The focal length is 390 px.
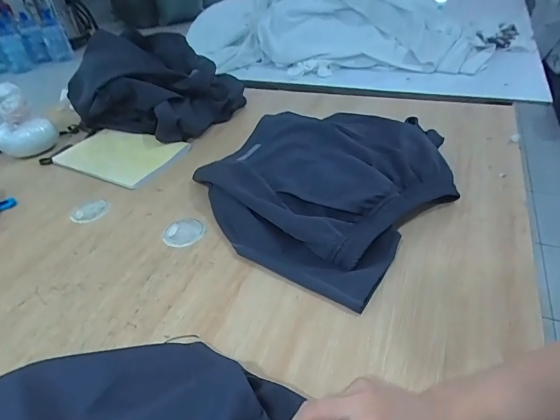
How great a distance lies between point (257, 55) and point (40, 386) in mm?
1102

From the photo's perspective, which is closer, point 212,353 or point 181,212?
point 212,353

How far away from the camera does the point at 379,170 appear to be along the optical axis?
1.966ft

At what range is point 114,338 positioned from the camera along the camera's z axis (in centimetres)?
48.1

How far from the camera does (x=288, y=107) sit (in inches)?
41.63

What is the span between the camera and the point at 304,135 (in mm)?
692

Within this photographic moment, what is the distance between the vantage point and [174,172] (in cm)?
75.7

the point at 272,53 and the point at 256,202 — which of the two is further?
the point at 272,53

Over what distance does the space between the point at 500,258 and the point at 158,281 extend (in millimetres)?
469

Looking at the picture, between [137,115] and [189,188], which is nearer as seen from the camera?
[189,188]

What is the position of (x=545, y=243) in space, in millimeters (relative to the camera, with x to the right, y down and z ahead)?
(1068, 136, 1579)

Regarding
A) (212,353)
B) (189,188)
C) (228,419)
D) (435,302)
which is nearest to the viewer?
(228,419)

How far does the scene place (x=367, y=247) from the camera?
0.53 meters

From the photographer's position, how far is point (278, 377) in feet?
1.39

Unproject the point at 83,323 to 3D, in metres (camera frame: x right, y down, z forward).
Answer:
(-0.252, 0.145, 0.501)

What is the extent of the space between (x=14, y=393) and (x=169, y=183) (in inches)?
16.32

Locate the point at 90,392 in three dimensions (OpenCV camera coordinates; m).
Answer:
(-0.186, 0.179, 0.384)

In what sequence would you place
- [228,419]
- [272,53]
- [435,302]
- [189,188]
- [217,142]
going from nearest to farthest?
[228,419], [435,302], [189,188], [217,142], [272,53]

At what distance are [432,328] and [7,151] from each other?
900mm

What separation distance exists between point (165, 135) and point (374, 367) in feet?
2.08

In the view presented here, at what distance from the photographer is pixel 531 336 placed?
0.44 m

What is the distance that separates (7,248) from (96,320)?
245 millimetres

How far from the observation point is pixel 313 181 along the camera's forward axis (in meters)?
0.61
